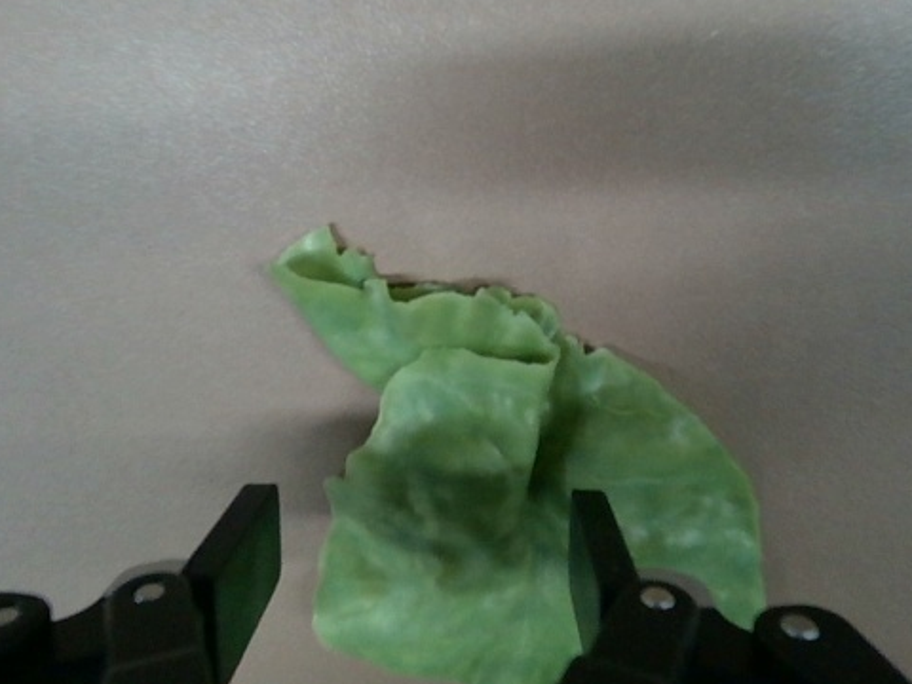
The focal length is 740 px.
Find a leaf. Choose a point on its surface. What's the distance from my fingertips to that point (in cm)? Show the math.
Where the fingertips would meet: at (423, 543), depth ~ 16.4 cm
Leaf: at (504, 487), depth ~ 16.5 cm
Forward = object depth - fingertip depth = 16.5 - 16.4 = 0.1 cm
Right of the fingertips ~ 1.8 cm
Down from the fingertips ~ -1.2 cm
Total distance = sqrt(forward**2 + right**2 + down**2) = sqrt(0.1**2 + 1.8**2 + (-1.2)**2) = 2.2 cm
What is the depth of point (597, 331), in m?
0.170
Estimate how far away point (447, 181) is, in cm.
16.4
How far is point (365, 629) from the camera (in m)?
0.178
